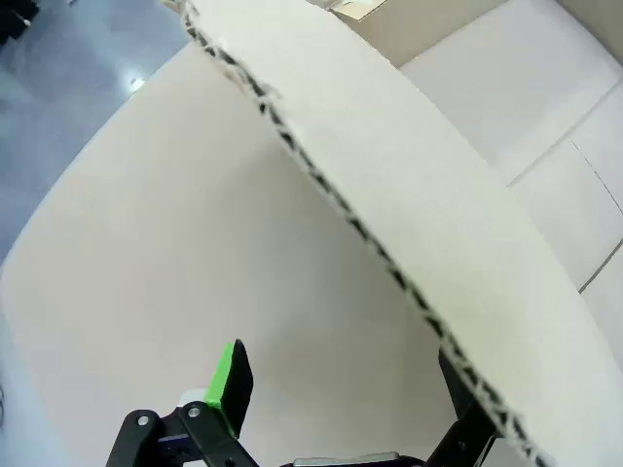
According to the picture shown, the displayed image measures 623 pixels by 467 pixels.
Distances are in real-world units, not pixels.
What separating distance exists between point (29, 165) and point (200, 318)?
2128 millimetres

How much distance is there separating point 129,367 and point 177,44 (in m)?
1.629

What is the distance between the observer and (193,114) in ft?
0.966

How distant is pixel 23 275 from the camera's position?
331 millimetres

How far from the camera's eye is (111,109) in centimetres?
148.6

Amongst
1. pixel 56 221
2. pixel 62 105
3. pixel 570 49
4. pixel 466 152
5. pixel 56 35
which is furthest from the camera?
pixel 56 35

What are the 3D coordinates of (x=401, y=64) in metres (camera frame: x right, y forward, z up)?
(0.076, 0.253, 0.137)

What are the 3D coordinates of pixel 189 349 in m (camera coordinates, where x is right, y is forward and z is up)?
(-0.096, 0.266, -0.092)

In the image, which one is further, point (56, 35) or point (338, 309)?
point (56, 35)

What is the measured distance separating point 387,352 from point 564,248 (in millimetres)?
151

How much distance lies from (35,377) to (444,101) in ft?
1.698

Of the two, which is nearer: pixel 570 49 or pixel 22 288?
pixel 570 49

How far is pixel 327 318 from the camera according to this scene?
0.245m

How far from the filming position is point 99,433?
0.915 ft

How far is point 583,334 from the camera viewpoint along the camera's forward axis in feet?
0.348

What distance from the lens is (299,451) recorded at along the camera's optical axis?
235 mm

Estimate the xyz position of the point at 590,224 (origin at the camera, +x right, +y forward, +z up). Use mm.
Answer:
(214, 206, 9)

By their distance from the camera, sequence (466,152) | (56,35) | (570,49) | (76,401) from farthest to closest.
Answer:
(56,35), (76,401), (570,49), (466,152)

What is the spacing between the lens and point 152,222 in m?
0.289

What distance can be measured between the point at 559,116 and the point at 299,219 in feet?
0.746

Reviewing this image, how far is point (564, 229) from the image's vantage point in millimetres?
211

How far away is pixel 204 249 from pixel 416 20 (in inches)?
9.34

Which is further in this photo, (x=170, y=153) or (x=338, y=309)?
(x=170, y=153)
